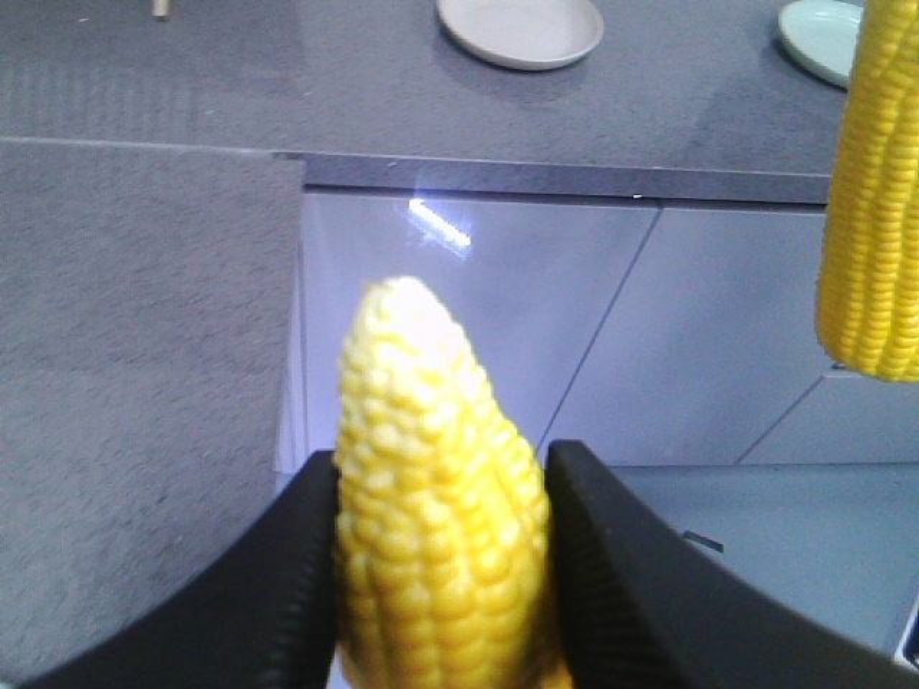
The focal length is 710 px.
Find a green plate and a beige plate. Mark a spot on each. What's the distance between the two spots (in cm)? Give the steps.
Green plate: pixel (822, 36), depth ≈ 100.3 cm
Beige plate: pixel (520, 29), depth ≈ 92.1 cm
Gap across the image ≈ 43.1 cm
Depth gap = 100.3 - 92.1 = 8.2 cm
Distance = sqrt(gap across the image^2 + depth gap^2) = sqrt(43.1^2 + 8.2^2) = 43.9 cm
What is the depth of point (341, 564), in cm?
10.1
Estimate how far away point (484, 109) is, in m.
0.788
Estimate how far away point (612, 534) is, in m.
0.086
